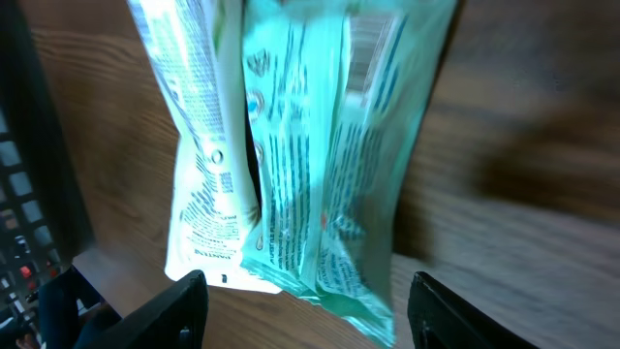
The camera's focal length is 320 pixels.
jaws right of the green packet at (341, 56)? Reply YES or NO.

NO

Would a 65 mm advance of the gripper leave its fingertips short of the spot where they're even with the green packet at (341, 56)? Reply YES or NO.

NO

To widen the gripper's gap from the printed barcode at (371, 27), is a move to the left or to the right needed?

left

